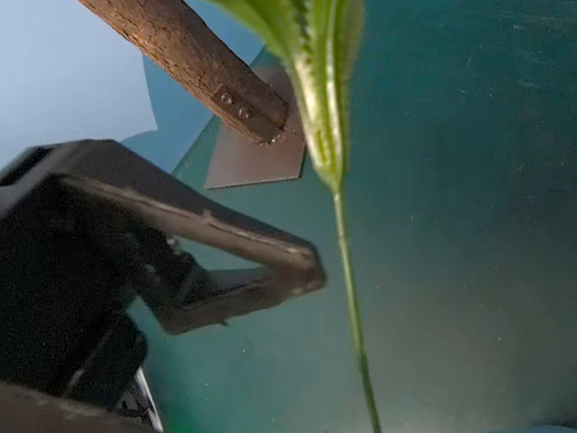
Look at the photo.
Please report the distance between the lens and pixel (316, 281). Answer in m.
0.146

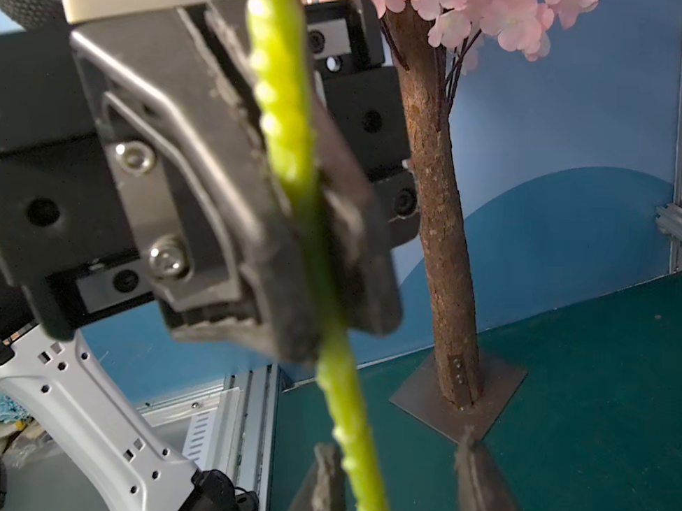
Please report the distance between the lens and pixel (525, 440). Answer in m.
0.605

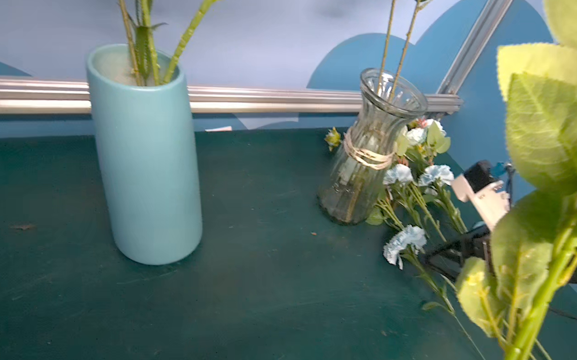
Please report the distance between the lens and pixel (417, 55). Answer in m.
0.673

